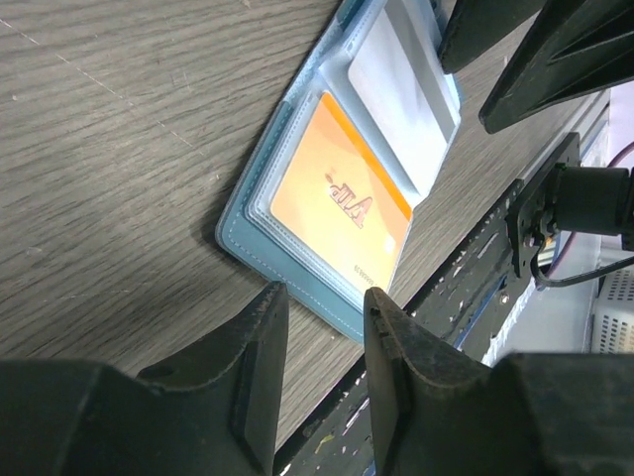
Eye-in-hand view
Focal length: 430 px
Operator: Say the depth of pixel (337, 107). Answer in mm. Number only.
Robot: 165
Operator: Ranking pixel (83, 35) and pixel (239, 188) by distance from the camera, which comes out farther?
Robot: pixel (239, 188)
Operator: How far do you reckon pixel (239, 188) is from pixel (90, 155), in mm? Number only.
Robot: 45
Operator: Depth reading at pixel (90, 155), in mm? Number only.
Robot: 113
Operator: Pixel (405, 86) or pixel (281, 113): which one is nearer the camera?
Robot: pixel (281, 113)
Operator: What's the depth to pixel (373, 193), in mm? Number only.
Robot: 188
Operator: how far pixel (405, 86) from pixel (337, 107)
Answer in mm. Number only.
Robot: 45
